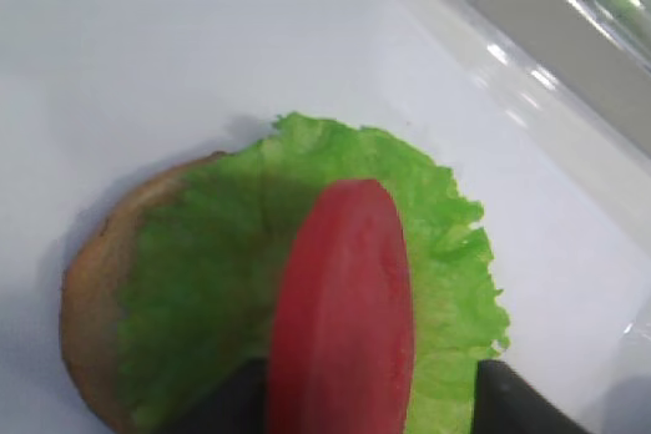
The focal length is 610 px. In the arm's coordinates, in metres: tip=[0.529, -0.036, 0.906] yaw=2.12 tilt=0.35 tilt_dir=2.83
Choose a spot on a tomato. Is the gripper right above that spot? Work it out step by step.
Tomato: at (342, 356)
Where the gripper would land: (313, 325)
Gap right in the image ≈ -0.009 m (measured parallel to the ground, though from here the point appears right of the landing spot)
Gap up in the image ≈ 0.012 m (measured parallel to the ground, though from here the point appears below the landing spot)
Image right, in the arm's axes = (cos(yaw), sin(yaw)) = (cos(2.12), sin(2.12)) = (-0.522, 0.853)
Image up, in the arm's axes = (-sin(yaw), cos(yaw)) = (-0.853, -0.522)
Move = gap right * image right + gap up * image up = -0.009 * (-0.522, 0.853) + 0.012 * (-0.853, -0.522) = (-0.006, -0.014) m
Goal = tip + move = (0.529, -0.036) + (-0.006, -0.014) = (0.523, -0.050) m
Distance to move = sqrt((-0.006)^2 + (-0.014)^2) = 0.015 m
Lined up (within 0.02 m)? 0.015 < 0.02, so yes
